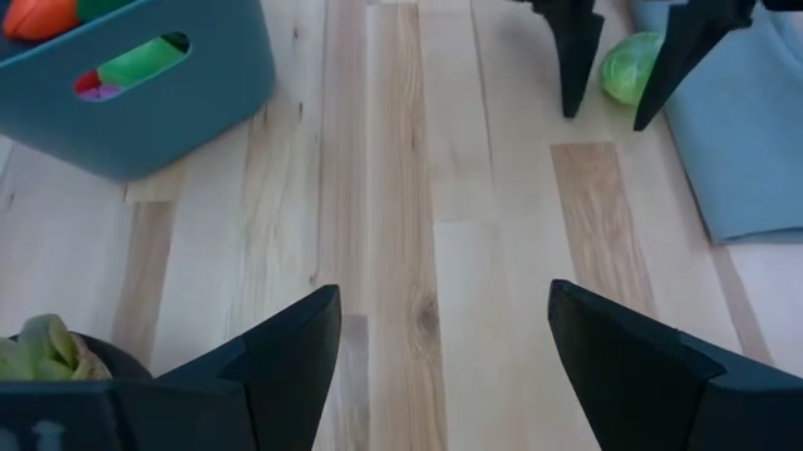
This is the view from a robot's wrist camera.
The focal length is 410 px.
<question>To point the jaws dead-on at the green toy at pixel (x=627, y=65), how much should they move horizontally and vertically in the gripper frame? Reply in plain English.</question>
<answer>Lining the jaws up with the green toy at pixel (x=627, y=65) requires a translation of 140 millimeters right and 67 millimeters up.</answer>
<question>Does the TCP fall short of the green toy at pixel (x=627, y=65) after 100 millimeters along its heading? Answer yes or no.</question>
<answer>Yes.</answer>
